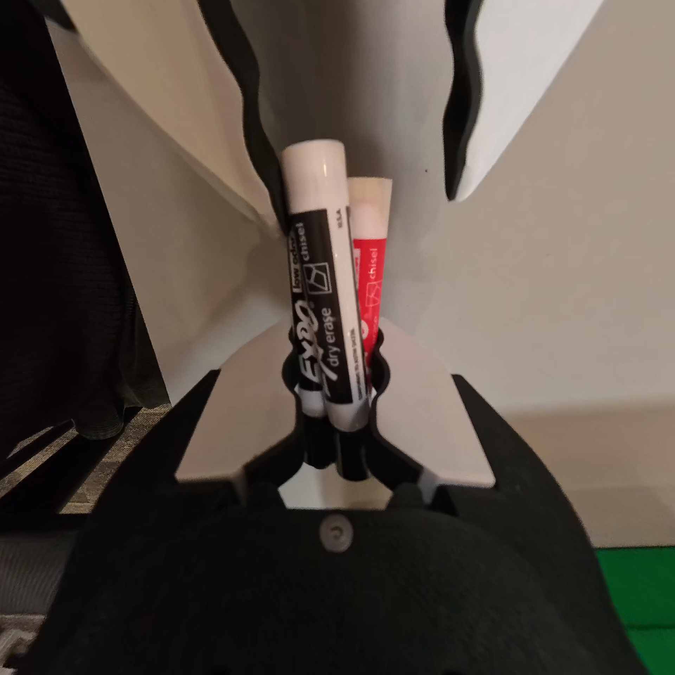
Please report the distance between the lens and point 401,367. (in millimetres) 98 millimetres
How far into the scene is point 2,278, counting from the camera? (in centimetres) 15.5 centimetres
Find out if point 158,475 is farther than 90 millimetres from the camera no
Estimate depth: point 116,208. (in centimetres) 15.3 centimetres
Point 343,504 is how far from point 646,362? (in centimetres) 22.2 centimetres
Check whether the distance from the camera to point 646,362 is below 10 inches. yes
